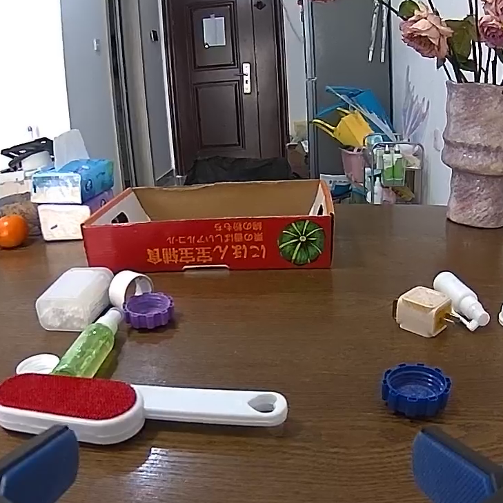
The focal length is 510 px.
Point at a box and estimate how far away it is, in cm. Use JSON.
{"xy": [224, 224], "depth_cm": 62.5}
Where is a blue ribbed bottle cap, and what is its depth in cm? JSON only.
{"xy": [412, 389], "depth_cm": 37.2}
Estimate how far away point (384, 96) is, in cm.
303.0
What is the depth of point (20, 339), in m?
0.514
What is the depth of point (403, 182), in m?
2.161
